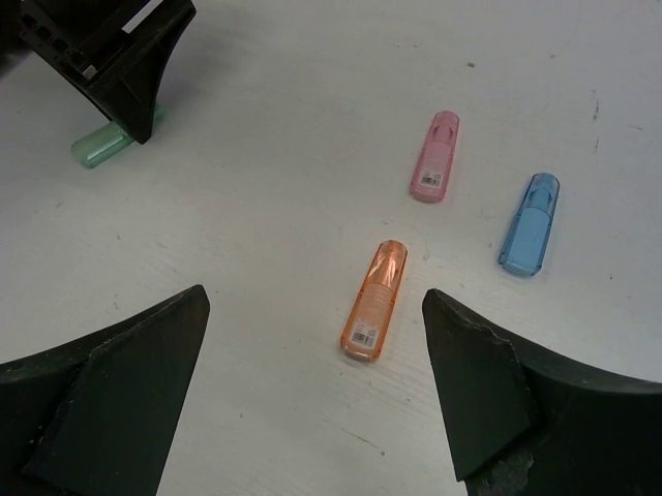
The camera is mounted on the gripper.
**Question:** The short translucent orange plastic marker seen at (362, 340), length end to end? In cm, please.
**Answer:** 8.5 centimetres.

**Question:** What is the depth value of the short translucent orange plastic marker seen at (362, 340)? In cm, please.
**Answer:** 25.5 centimetres.

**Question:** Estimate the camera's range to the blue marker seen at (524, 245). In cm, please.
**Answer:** 27.5 centimetres.

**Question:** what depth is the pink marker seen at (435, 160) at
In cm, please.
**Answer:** 30.9 centimetres.

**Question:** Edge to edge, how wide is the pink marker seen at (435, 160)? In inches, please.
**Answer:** 1.0 inches.

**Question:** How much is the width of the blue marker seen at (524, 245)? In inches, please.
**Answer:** 1.0 inches.

